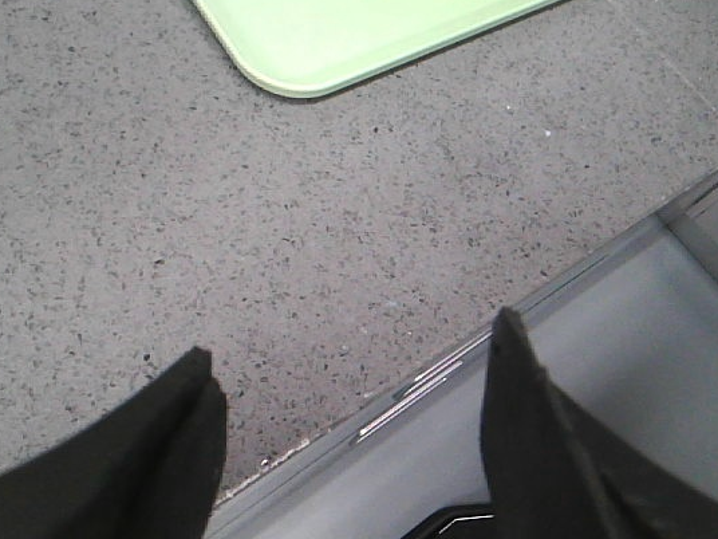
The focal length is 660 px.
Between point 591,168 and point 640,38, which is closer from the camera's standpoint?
point 591,168

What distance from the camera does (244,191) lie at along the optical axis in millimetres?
306

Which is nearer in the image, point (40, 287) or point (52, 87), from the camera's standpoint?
point (40, 287)

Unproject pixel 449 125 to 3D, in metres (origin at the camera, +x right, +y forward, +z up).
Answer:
(0.048, 0.344, 0.076)

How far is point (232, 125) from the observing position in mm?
319

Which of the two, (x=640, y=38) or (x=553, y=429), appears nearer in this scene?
(x=553, y=429)

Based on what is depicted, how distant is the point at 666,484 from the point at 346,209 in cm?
24.4

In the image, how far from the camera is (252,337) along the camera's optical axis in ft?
0.910

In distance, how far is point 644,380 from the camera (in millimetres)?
1080

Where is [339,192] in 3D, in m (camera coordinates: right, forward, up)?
(-0.009, 0.315, 0.037)

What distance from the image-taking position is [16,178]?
0.288m

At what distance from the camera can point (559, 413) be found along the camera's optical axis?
93 millimetres

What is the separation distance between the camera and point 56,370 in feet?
0.847

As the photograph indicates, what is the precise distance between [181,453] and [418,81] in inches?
11.53

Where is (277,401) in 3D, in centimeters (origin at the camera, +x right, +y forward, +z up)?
(-3.3, 26.8, -5.3)

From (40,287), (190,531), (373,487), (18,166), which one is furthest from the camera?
(373,487)

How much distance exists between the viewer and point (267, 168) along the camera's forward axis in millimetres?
313

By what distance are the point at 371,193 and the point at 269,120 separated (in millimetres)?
63

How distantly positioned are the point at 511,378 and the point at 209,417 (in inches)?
2.01

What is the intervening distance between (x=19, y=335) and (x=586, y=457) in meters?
0.240

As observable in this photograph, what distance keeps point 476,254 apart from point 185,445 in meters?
0.232

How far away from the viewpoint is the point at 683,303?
45.23 inches

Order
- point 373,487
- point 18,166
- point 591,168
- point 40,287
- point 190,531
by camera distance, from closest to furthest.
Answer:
point 190,531, point 40,287, point 18,166, point 591,168, point 373,487
